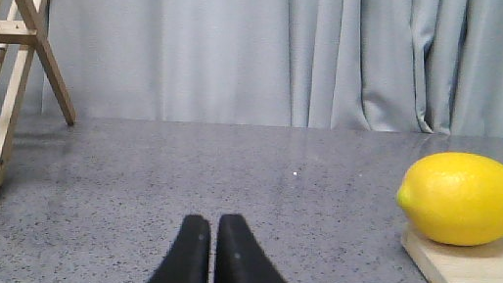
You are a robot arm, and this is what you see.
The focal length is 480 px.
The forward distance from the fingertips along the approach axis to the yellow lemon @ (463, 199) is 17.7 cm.
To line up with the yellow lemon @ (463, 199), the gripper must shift right.
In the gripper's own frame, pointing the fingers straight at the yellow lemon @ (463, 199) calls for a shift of 16.4 cm right and 9.3 cm down.
